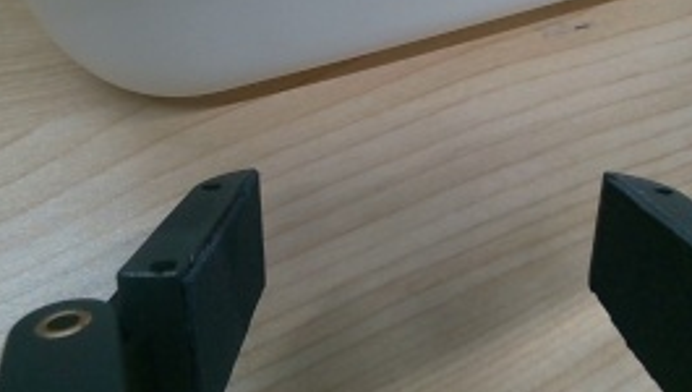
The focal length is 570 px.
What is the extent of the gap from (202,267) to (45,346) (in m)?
0.019

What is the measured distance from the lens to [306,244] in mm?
131

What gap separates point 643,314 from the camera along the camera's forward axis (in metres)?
0.085

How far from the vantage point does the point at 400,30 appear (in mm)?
141

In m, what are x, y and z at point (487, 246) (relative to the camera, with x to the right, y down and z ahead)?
(0.033, 0.012, 0.133)

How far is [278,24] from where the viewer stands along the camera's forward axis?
12.4 centimetres

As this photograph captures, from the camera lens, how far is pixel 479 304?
0.415 ft

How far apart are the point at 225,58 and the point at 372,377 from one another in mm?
76

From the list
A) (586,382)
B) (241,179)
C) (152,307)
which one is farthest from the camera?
(586,382)

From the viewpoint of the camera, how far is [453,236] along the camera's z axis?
13.4cm

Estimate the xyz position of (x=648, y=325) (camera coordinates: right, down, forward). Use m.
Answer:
(0.045, 0.019, 0.083)

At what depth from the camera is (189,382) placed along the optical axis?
72 millimetres

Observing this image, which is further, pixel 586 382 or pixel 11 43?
pixel 11 43

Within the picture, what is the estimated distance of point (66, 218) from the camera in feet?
0.424

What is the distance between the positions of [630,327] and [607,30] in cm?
11.5

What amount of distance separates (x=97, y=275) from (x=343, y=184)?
58mm

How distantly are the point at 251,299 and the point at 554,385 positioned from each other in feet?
0.224

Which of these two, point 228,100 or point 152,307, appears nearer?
point 152,307

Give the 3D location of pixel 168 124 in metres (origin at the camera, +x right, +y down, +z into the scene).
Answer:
(-0.044, -0.018, 0.142)

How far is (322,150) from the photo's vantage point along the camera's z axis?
0.467 ft

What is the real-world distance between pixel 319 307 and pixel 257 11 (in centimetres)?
6.4

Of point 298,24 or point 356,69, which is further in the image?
point 356,69

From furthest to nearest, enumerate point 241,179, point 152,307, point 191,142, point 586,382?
point 191,142, point 586,382, point 241,179, point 152,307
